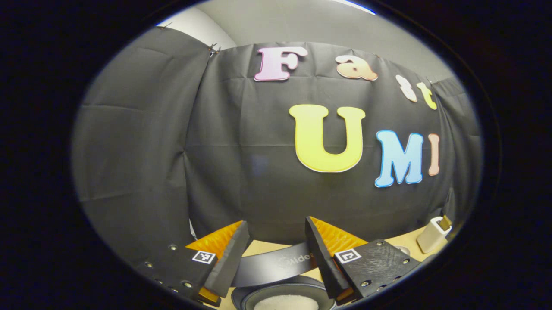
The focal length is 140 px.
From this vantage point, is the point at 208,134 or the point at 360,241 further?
the point at 208,134

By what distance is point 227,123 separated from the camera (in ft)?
1.945

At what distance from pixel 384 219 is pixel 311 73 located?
3.169ft

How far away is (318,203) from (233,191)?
38.3cm

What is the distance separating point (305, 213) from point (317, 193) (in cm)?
11.5

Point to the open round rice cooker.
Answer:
[284,297]

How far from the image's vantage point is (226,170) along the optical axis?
1.917ft

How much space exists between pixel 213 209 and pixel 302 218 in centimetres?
43.8

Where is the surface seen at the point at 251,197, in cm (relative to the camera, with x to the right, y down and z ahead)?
(-11.2, 20.6, 57.9)

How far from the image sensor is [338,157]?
52.5cm

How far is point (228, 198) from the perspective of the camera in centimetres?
58.9

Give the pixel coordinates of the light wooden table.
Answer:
(401, 239)

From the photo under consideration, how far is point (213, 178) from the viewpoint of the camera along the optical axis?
58.8cm

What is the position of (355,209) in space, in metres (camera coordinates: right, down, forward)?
(0.376, 0.285, 0.529)

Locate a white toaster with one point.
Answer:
(433, 234)

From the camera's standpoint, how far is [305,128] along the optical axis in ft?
1.806

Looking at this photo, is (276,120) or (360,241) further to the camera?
(276,120)

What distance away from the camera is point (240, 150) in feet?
1.912

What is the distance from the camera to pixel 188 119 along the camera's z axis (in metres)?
0.594
